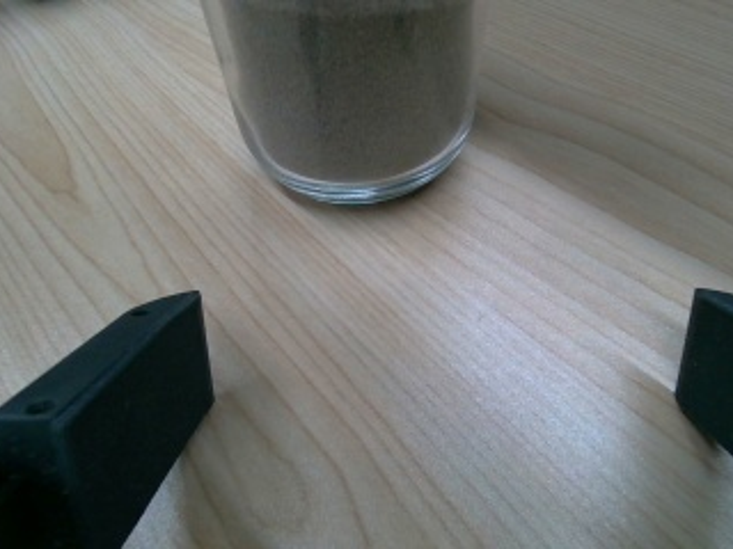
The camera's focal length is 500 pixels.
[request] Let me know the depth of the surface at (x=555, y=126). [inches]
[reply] Close to 6.8 in.
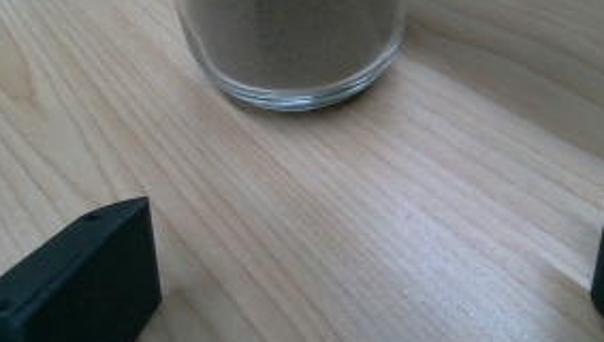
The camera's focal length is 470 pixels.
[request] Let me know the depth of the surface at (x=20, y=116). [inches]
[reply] Close to 6.2 in.
